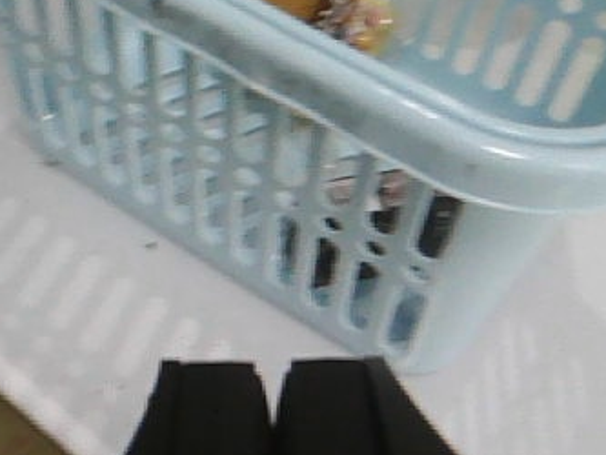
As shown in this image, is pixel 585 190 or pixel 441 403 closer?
pixel 585 190

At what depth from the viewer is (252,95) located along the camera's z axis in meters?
0.32

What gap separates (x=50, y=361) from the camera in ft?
1.29

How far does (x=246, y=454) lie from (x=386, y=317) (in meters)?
0.27

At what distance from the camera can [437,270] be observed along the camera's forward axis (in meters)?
0.32

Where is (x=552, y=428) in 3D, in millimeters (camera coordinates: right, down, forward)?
(108, 87, 402)

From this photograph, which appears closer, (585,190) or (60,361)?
(585,190)

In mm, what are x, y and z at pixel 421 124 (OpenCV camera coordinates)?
(32, -28, 242)

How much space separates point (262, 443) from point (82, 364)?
313 mm

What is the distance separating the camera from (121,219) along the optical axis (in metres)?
0.44

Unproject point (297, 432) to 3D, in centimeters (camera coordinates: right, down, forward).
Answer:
(-0.1, 2.2, 9.9)

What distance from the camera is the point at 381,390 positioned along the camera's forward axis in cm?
10.5

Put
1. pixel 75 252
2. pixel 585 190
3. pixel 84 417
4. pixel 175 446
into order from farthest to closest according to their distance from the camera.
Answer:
pixel 75 252 → pixel 84 417 → pixel 585 190 → pixel 175 446

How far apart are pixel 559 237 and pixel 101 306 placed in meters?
0.23

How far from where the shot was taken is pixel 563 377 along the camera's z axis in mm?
417

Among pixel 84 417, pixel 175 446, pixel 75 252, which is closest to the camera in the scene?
pixel 175 446

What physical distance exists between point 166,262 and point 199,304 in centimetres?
2.8

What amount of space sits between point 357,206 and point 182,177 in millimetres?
115

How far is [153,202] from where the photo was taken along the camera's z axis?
0.42 m

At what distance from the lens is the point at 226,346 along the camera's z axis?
40.7 cm

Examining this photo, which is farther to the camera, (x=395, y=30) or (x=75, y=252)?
(x=395, y=30)

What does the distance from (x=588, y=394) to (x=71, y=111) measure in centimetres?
26.6

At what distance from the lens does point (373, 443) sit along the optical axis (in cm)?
9.7
